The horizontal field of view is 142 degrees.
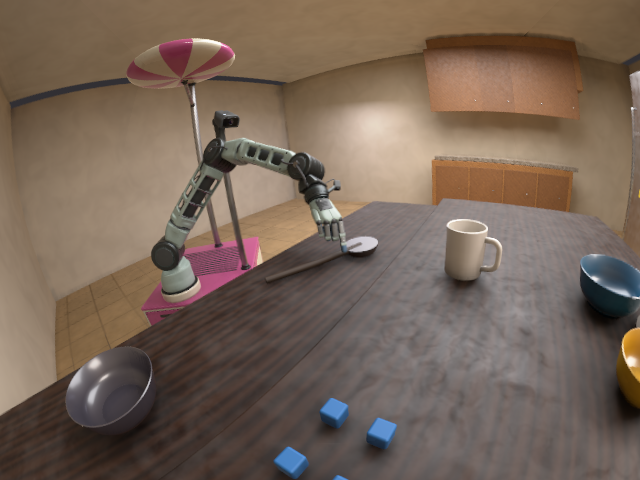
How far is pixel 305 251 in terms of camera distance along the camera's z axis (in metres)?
0.722

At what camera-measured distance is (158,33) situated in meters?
1.653

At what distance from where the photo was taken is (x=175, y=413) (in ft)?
0.817

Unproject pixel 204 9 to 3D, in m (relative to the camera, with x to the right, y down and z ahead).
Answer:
(-1.056, -2.107, 1.526)

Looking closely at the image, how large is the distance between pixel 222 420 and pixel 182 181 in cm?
423.9

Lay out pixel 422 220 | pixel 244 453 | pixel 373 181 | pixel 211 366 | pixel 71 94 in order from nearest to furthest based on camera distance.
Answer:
pixel 244 453
pixel 211 366
pixel 422 220
pixel 71 94
pixel 373 181

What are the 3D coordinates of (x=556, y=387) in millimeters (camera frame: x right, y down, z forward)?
(272, 170, 173)

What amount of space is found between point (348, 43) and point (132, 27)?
110.51 inches

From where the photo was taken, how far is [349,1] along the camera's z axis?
5.840 feet

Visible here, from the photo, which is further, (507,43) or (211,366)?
(507,43)

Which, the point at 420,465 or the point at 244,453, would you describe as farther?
the point at 244,453

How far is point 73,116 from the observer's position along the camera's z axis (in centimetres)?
205.3

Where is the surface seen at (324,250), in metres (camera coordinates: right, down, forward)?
(0.012, 0.029, 0.714)

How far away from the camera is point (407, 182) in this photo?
429.6 centimetres

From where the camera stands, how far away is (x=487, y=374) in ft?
0.754

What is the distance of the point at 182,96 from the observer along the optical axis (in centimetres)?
339.0

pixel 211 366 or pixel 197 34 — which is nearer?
pixel 211 366

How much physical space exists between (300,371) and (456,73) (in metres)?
3.809

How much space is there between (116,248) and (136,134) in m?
1.699

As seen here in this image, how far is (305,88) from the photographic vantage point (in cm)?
473.1

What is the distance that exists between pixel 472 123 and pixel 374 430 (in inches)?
170.97

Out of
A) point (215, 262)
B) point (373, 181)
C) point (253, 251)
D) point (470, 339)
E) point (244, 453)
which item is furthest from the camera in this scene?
point (373, 181)

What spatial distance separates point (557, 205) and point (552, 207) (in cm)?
8.3
